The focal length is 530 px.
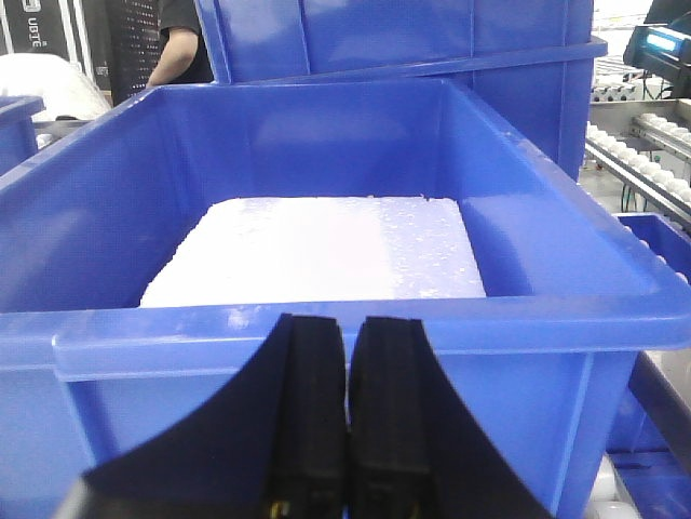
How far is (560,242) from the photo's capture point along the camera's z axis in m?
0.290

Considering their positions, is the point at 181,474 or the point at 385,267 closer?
the point at 181,474

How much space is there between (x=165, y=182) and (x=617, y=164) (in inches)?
27.07

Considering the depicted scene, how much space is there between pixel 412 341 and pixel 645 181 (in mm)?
791

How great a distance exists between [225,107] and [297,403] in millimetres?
578

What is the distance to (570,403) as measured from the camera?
0.738 feet

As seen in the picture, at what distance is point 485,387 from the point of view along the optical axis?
22.2 cm

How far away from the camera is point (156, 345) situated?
0.629ft

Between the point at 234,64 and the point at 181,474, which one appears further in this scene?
the point at 234,64

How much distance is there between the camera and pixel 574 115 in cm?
64.1

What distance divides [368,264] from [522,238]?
0.387 feet

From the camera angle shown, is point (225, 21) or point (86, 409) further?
point (225, 21)

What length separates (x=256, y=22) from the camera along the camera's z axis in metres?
0.627

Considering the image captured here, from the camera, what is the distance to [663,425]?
14.00 inches

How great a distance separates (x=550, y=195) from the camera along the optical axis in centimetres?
30.6

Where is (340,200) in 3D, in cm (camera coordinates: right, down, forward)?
(0.8, -3.4, 53.1)

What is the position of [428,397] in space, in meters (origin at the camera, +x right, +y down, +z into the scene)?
(0.017, 0.029, 0.094)
